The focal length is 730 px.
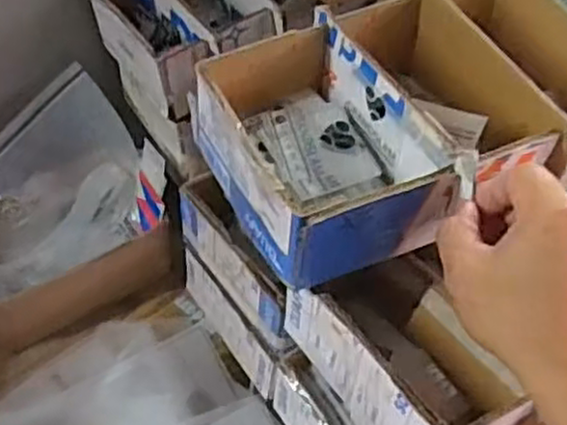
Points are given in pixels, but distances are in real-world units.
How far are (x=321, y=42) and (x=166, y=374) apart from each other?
0.341 metres

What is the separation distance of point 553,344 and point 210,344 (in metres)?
0.401

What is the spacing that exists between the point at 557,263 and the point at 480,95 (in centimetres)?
17.3

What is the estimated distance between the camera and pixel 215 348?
0.708 metres

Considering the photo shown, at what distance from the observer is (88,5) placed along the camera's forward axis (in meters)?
0.738

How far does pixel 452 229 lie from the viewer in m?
0.420

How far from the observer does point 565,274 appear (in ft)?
1.220

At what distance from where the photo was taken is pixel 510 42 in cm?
57.8

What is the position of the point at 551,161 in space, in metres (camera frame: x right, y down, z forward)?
(0.159, -0.029, 0.475)

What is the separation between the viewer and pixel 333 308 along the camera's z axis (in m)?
0.465

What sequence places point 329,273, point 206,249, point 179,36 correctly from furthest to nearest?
1. point 179,36
2. point 206,249
3. point 329,273

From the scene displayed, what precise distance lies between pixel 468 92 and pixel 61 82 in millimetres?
418

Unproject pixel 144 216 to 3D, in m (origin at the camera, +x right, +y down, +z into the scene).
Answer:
(-0.151, 0.004, 0.773)

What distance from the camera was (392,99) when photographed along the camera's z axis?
47.8cm

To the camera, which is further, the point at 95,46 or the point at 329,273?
the point at 95,46

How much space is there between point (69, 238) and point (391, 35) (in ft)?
1.333

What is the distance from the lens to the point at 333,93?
1.793 feet

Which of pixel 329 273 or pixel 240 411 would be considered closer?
pixel 329 273

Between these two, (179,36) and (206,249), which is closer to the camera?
(206,249)

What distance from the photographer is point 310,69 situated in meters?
0.541

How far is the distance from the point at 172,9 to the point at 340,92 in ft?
0.763

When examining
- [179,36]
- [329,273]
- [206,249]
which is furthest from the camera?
[179,36]

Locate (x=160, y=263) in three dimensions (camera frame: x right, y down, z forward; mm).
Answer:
(-132, 55, 764)
